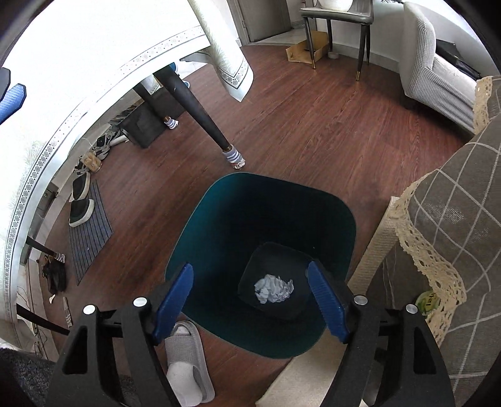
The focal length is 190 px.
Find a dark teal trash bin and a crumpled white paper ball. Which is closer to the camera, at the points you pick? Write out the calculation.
Dark teal trash bin: pixel (219, 219), depth ~ 33.4 cm
Crumpled white paper ball: pixel (274, 289), depth ~ 45.5 cm
Comparison: 33.4 < 45.5
Answer: dark teal trash bin
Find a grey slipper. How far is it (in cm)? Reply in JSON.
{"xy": [185, 360], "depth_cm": 35.7}
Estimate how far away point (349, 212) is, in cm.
21.9
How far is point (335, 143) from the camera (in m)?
0.622
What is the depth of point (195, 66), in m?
1.320
